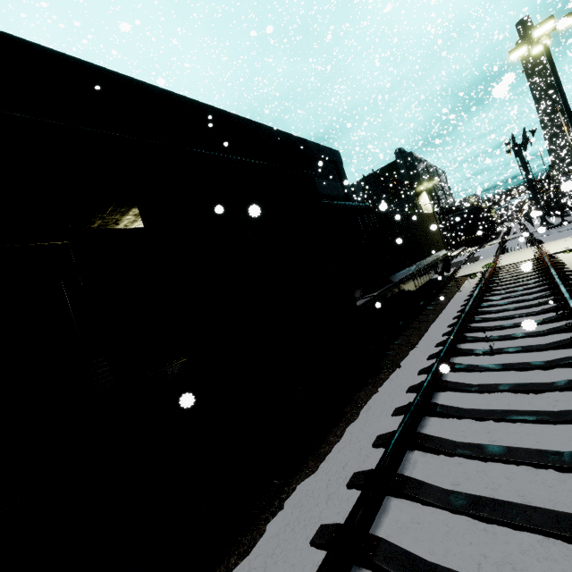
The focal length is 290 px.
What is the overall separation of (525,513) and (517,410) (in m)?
1.62

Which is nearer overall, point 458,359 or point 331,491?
point 331,491

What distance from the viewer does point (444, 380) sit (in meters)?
4.81

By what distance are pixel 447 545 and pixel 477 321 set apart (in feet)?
21.2

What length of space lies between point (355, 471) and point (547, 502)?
73.0 inches

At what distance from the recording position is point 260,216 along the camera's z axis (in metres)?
5.23

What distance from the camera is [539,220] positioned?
56.3 meters

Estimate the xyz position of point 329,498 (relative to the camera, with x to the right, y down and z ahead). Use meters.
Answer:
(0.50, 2.47, 3.32)

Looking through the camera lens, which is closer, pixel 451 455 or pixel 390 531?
pixel 390 531

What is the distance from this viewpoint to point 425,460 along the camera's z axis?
3348 millimetres

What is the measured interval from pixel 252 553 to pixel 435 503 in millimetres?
1963

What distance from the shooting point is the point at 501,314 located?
25.2 feet

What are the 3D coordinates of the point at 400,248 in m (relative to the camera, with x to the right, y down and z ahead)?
(4.70, -1.55, 11.70)

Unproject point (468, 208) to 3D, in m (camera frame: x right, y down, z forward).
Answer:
(23.07, -9.76, 36.09)

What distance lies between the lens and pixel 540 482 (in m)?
2.64

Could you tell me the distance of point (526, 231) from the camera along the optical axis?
33.3 metres

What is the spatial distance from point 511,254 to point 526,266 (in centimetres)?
1733

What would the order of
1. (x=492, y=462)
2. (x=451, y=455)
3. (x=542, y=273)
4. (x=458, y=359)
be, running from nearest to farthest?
1. (x=492, y=462)
2. (x=451, y=455)
3. (x=458, y=359)
4. (x=542, y=273)

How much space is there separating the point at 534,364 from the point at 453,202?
62958 millimetres

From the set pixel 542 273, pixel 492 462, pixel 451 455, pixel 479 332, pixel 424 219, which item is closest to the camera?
pixel 492 462

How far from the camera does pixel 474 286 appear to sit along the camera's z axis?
12.5 m

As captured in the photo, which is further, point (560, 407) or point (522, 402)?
point (522, 402)

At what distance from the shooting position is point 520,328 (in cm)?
632
